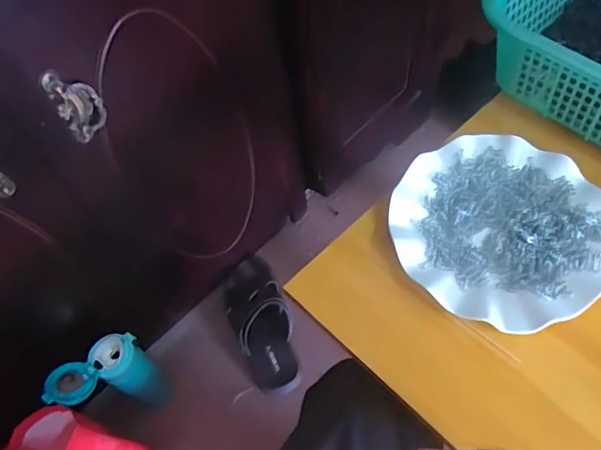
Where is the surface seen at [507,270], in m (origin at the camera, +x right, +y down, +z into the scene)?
(0.171, 0.037, 0.413)

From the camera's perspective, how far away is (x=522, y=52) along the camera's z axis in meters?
0.46

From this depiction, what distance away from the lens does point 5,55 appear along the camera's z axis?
467mm

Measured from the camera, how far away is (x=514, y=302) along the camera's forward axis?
15.44 inches

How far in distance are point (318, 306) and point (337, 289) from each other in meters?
0.02

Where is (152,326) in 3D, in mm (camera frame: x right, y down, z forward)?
(-249, 171, 880)

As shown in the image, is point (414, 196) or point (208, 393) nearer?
point (414, 196)

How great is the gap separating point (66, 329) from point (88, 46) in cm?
41.3

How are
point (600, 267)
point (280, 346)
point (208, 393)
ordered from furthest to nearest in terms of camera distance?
point (208, 393)
point (280, 346)
point (600, 267)

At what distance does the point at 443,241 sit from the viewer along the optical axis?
0.43 metres

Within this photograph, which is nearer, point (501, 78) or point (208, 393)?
point (501, 78)

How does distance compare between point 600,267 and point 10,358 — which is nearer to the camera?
point 600,267

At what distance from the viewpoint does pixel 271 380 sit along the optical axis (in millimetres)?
879

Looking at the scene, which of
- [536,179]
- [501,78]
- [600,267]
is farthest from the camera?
[501,78]

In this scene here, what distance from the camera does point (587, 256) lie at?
0.40 meters

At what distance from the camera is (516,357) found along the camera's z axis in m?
0.38

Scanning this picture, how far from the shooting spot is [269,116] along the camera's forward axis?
769mm

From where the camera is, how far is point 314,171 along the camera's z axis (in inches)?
36.68

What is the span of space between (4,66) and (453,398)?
18.88 inches

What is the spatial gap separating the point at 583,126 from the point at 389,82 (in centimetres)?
49.8

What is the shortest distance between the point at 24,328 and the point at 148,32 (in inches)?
16.11

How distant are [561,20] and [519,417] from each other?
44.1cm

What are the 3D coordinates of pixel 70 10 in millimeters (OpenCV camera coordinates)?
(-204, -192, 468)
